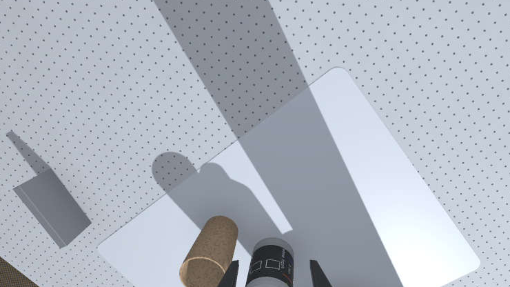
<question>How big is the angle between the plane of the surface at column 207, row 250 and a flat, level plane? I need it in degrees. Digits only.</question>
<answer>88</answer>
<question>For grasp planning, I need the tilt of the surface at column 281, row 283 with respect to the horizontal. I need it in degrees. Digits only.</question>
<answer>90</answer>
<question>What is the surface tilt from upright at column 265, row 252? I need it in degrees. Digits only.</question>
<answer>0</answer>
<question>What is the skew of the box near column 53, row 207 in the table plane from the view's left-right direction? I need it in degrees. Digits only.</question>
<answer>63</answer>
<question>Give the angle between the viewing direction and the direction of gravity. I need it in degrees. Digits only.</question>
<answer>21</answer>
